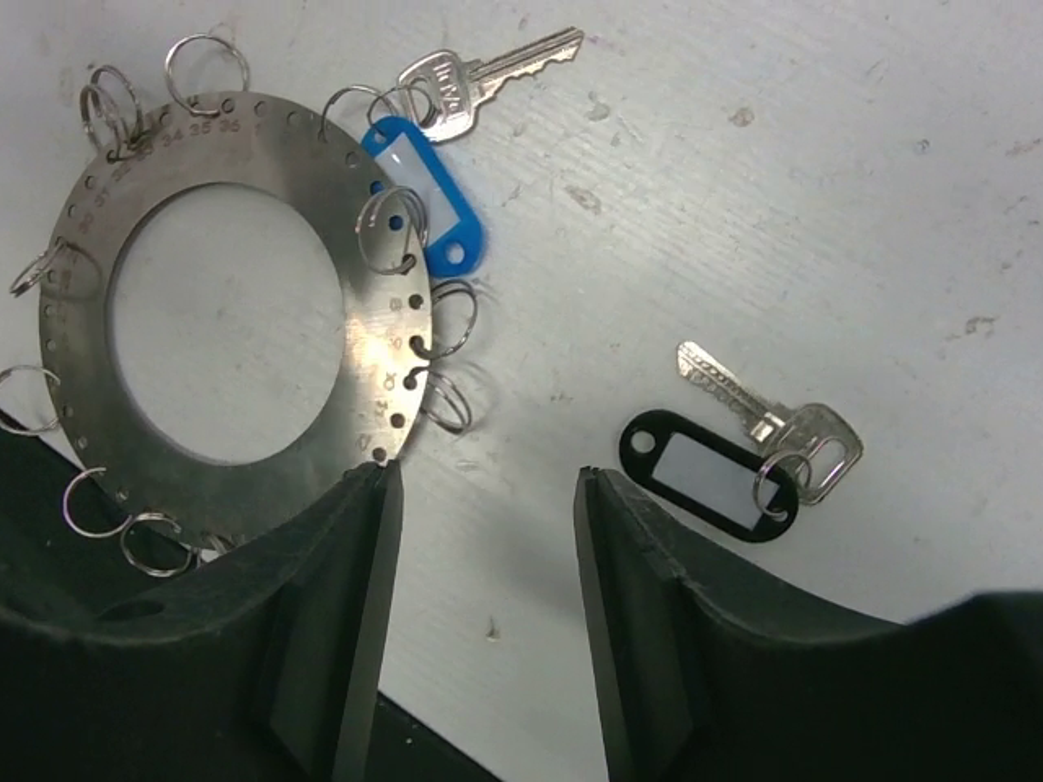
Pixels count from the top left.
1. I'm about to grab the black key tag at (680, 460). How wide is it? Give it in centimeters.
Approximately 2.1 cm
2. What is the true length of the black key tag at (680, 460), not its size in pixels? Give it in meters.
Approximately 0.049 m
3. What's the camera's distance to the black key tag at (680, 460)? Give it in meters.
Approximately 0.188 m
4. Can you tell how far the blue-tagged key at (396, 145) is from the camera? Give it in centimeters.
Approximately 20.0 cm
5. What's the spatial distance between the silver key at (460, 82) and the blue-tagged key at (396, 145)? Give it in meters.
Approximately 0.025 m
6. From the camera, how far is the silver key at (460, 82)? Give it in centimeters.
Approximately 19.7 cm
